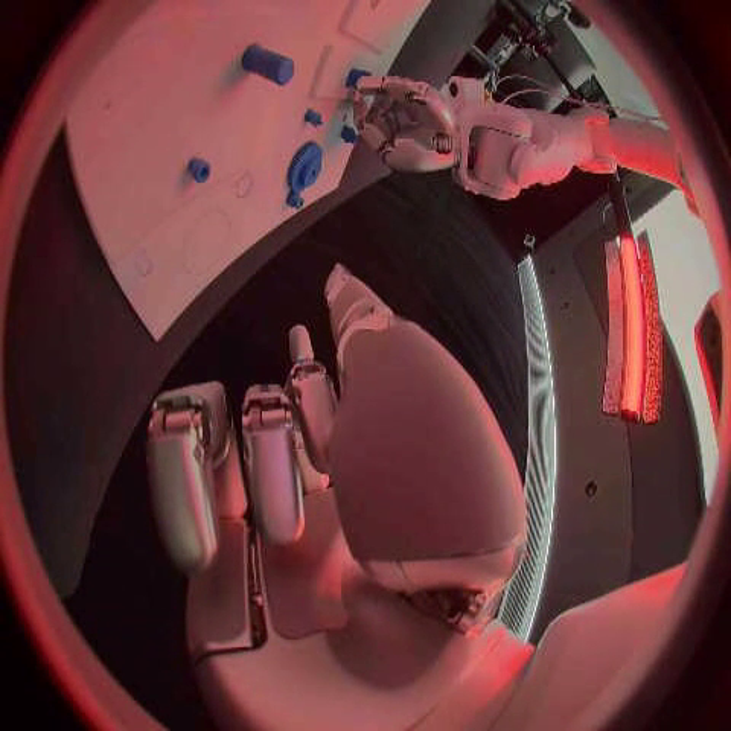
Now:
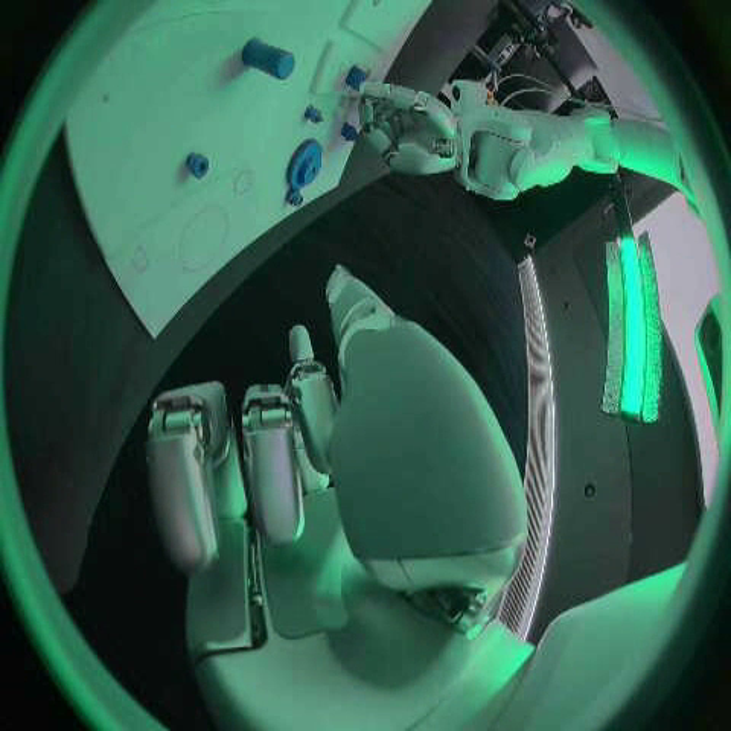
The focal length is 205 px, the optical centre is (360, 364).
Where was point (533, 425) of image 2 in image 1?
[533, 425]
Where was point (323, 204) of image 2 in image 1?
[323, 206]
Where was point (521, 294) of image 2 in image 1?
[521, 294]
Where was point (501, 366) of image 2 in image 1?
[501, 366]
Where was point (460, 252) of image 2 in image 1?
[459, 252]
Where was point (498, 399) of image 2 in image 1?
[498, 399]
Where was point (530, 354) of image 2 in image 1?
[530, 353]
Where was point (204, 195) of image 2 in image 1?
[207, 199]
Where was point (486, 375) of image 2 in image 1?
[486, 375]
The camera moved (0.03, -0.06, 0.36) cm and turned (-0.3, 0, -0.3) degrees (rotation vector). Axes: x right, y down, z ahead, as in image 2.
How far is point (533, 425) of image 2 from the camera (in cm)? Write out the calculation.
Same point in image 1: (533, 425)
Lens distortion: too large to triangulate
Depth by eye ~ 120.7 cm
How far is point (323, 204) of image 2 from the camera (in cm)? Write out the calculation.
Same point in image 1: (323, 206)
Lens distortion: too large to triangulate
Depth by eye ~ 40.3 cm
